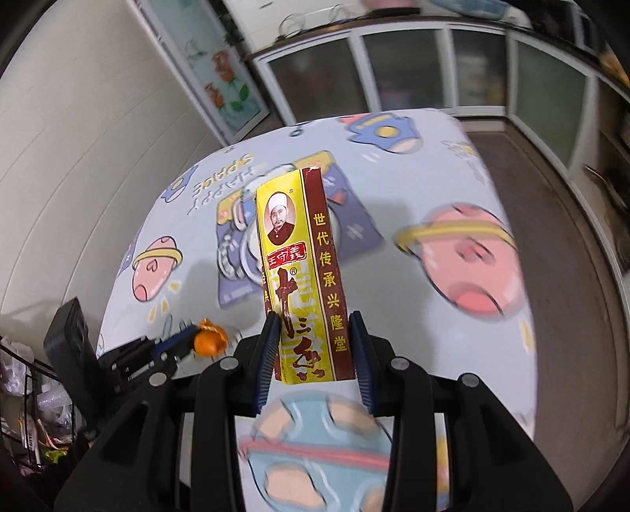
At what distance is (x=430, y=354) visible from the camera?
0.704ft

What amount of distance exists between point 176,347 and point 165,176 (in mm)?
1572

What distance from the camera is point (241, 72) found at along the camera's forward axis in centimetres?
180.9

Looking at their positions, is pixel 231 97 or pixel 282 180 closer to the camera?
pixel 282 180

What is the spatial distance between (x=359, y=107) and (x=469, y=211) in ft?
3.823

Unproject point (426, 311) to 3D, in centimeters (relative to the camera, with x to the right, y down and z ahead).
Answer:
(12.0, 6.0, 23.9)

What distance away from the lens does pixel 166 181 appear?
4.428 ft

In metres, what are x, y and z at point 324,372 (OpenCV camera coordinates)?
(0.004, 0.060, 0.116)

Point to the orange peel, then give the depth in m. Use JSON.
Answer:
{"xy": [208, 338], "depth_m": 0.208}

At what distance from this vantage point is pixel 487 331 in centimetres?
20.2

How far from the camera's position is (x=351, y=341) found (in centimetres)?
11.4

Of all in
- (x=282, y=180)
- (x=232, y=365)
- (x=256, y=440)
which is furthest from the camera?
(x=256, y=440)

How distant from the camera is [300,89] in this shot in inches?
42.41

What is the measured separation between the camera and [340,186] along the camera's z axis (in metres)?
0.385

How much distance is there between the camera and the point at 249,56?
873mm

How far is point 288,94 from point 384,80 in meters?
0.520

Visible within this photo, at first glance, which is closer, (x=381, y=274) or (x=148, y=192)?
(x=381, y=274)

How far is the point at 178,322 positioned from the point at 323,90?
1269 millimetres
